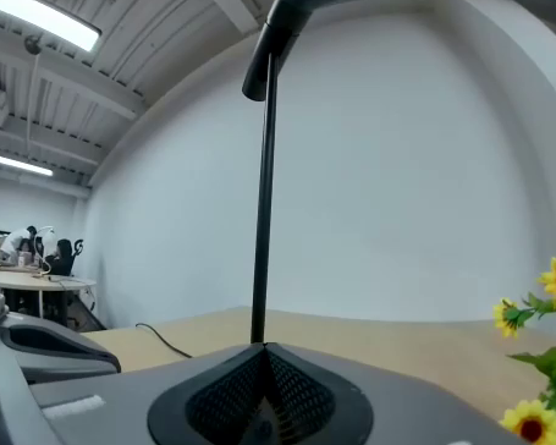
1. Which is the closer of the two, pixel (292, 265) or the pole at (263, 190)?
The pole at (263, 190) is nearer the lens.
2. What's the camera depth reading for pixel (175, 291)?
The camera is 1015mm from pixel (175, 291).
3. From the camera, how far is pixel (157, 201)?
The depth is 1282mm.
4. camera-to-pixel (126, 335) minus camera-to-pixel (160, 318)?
Something like -787mm.
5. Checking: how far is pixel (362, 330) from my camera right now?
Close to 409mm.
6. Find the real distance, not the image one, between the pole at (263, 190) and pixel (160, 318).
That's roughly 1412mm.
